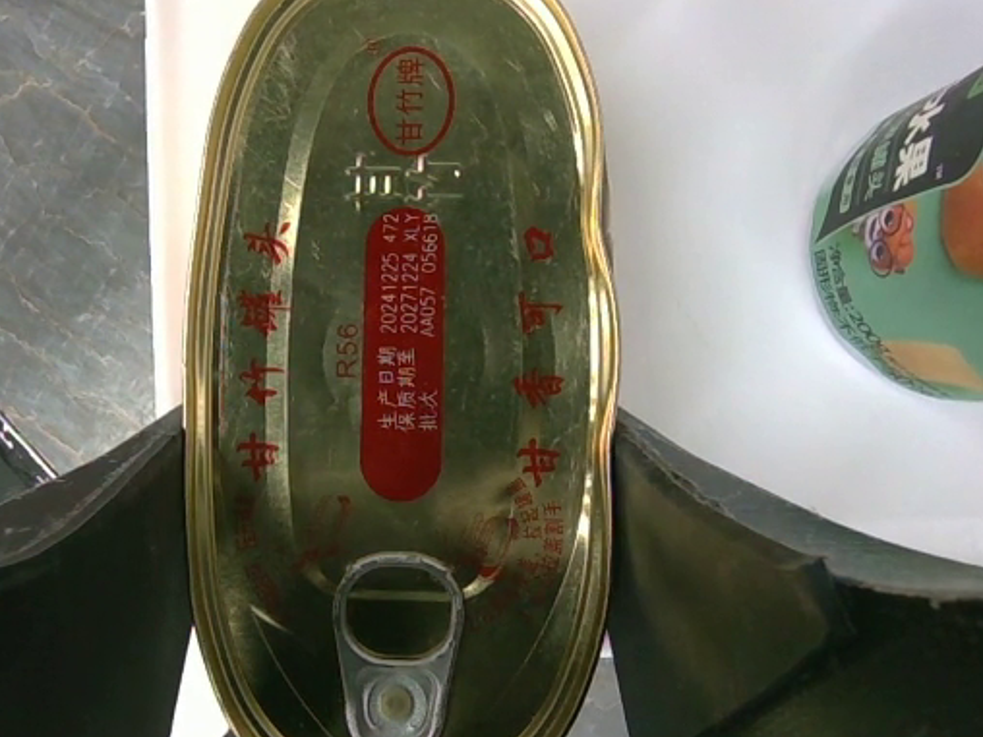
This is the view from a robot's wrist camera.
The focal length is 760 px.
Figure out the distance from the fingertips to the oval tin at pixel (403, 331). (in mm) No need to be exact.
30 mm
